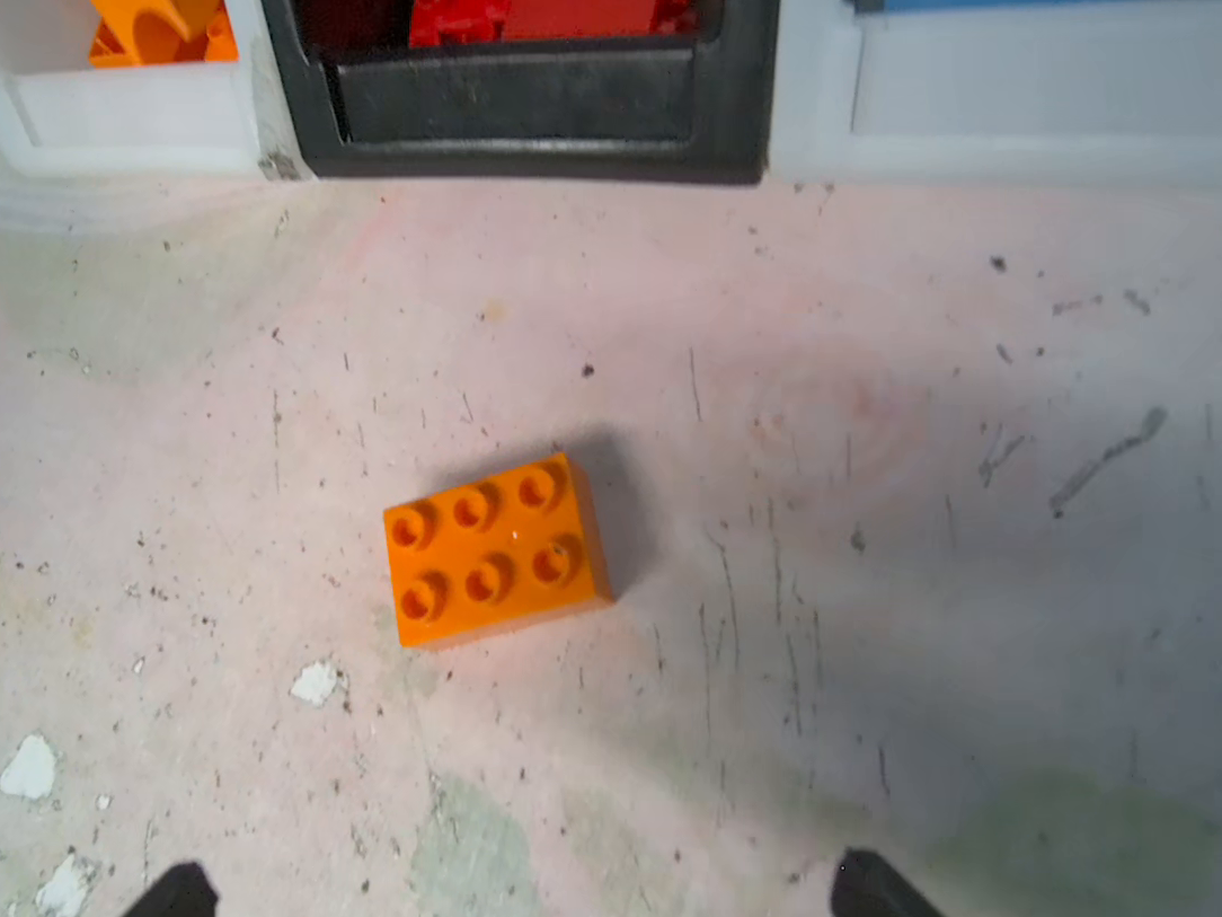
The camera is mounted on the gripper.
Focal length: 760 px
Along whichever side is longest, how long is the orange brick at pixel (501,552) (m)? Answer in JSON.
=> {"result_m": 0.050}
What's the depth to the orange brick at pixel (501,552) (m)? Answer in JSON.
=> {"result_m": 0.173}
